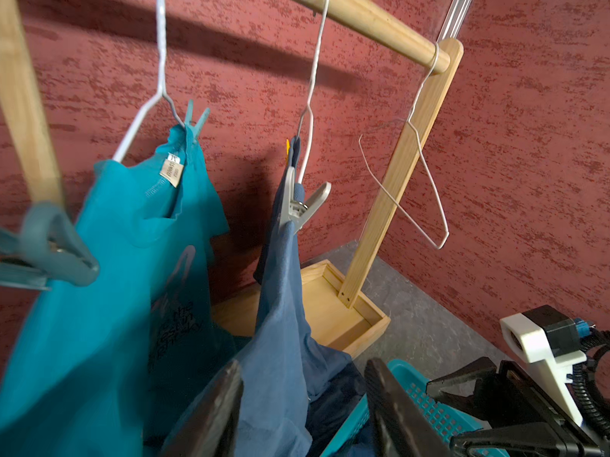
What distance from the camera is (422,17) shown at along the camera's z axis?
1.991 ft

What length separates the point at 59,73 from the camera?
0.891 ft

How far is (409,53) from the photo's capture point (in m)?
0.346

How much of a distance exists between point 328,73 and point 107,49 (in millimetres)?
358

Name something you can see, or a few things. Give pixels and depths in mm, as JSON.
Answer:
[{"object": "grey-blue clothespin", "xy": [52, 249], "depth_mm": 81}]

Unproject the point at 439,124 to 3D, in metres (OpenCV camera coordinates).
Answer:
(0.400, -0.290, 0.762)

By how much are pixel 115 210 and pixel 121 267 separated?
3.9 cm

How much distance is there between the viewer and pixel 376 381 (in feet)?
0.281

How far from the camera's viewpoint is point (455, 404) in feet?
0.964

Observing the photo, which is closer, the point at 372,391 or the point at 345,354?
the point at 372,391

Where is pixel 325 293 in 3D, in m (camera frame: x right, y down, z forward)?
(0.058, 0.171, 0.719)

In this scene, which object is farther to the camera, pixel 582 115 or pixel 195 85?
pixel 582 115

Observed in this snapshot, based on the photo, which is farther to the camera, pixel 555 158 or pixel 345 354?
pixel 555 158

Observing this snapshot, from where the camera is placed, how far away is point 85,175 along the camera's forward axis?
33.4 centimetres

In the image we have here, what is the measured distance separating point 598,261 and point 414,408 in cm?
81.1

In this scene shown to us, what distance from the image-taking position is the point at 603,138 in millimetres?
541

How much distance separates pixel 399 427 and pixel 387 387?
0.011 metres

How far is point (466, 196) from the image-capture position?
2.456ft
